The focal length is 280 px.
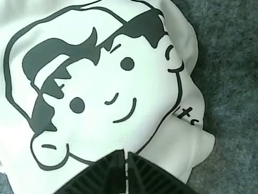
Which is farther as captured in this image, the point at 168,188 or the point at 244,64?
the point at 244,64

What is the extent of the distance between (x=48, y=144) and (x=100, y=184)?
0.094 metres

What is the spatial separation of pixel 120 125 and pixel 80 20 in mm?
93

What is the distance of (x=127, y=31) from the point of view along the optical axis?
19.5cm

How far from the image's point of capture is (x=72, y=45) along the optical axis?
0.209m

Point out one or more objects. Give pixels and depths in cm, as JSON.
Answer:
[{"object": "white shirt", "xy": [87, 72], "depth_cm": 19.4}]

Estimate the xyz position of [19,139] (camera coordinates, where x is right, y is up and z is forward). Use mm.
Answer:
(-76, -30, 198)

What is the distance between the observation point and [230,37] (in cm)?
22.6

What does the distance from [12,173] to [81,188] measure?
0.127 m

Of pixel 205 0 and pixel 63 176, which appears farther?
pixel 205 0

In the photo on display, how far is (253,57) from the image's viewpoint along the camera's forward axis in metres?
0.223

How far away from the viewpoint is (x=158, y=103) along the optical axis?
0.175 m

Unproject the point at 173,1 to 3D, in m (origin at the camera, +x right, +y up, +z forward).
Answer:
(0.037, 0.078, 0.234)

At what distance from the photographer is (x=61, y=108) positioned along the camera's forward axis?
19.0cm

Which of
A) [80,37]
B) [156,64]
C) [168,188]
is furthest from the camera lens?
[80,37]

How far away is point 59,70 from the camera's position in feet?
0.657

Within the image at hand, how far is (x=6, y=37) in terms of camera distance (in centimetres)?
21.4

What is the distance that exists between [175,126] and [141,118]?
37mm
